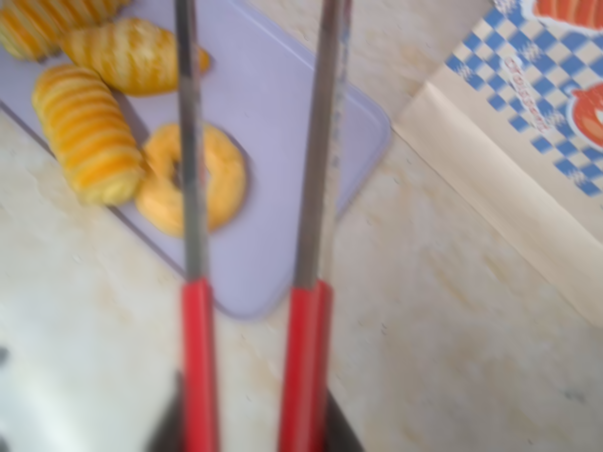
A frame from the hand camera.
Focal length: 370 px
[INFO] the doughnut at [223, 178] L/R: left
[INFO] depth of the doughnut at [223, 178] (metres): 0.329
